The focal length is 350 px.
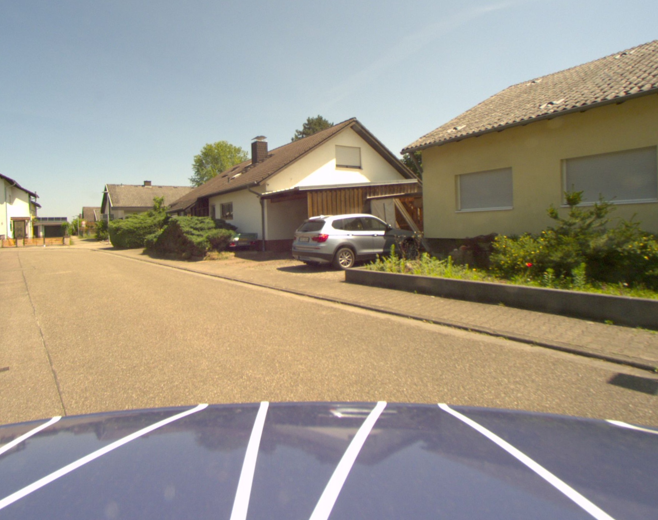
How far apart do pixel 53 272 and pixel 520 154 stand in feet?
53.8

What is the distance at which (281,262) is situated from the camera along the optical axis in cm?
1363

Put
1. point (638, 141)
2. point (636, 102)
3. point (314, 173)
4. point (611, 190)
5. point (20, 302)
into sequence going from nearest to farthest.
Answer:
point (20, 302) → point (636, 102) → point (638, 141) → point (611, 190) → point (314, 173)

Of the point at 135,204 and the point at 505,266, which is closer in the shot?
the point at 505,266

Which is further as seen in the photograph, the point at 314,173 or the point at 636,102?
the point at 314,173

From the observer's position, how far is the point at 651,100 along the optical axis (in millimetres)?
7961

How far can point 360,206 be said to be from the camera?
15.3m

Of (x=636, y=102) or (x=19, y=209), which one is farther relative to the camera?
(x=19, y=209)

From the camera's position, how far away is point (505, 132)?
1001 centimetres

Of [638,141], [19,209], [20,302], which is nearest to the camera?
[20,302]

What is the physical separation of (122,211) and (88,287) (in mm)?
35352

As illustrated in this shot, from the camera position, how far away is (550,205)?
401 inches

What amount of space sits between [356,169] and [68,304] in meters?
15.9

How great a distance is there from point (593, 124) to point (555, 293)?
490 cm

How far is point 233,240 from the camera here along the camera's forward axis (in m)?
15.3

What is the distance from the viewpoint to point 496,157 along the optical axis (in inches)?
435

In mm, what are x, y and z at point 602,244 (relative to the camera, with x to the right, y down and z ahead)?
(4855, -330, 7418)

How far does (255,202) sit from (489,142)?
1020cm

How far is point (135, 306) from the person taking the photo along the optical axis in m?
6.73

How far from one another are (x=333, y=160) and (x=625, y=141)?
11594mm

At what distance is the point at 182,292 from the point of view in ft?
27.1

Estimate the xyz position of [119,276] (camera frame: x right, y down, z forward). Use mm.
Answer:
(-7163, 593, 10779)

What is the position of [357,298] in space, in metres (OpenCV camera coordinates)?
(0.51, 0.79, 7.68)
